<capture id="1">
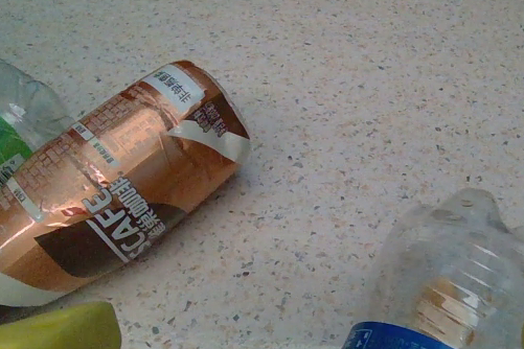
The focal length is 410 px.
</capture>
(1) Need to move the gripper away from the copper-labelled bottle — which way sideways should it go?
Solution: Right
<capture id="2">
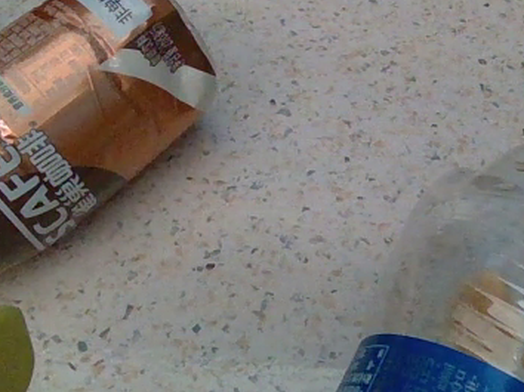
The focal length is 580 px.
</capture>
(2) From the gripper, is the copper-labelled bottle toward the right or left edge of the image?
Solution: Left
